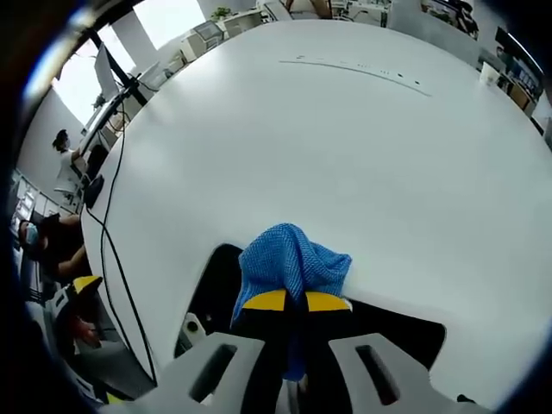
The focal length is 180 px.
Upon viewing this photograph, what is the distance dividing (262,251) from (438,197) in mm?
177

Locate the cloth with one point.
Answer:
[293,257]

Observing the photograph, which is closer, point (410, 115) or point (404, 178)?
point (404, 178)

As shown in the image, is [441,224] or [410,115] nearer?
[441,224]

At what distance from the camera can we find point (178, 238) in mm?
172

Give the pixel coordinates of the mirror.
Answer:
(214,289)

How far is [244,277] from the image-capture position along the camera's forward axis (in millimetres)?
113

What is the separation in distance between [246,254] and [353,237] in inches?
3.40

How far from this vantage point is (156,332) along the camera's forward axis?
136 mm

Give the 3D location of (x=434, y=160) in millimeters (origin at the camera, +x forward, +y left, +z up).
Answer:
(151, -171, 56)

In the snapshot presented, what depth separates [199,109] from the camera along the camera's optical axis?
260 mm

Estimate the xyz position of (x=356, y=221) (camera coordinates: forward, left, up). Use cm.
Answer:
(14.6, -6.0, -1.0)

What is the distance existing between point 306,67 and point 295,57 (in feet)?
0.228

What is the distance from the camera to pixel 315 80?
0.232 meters

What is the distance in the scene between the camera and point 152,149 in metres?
0.253

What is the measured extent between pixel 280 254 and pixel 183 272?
121 mm

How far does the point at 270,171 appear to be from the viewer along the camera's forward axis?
7.08 inches

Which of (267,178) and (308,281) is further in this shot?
(267,178)

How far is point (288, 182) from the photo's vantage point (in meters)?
0.171
